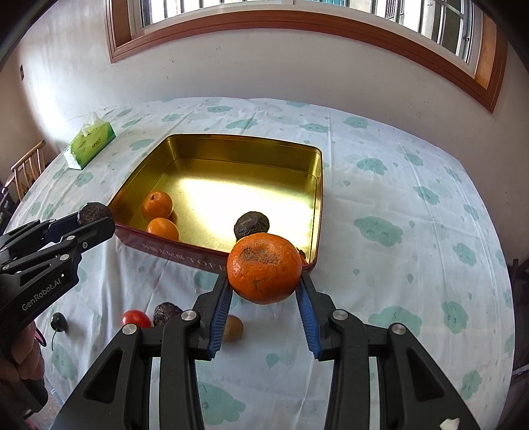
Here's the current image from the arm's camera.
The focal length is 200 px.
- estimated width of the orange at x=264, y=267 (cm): 4.0
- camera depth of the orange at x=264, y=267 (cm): 9.8
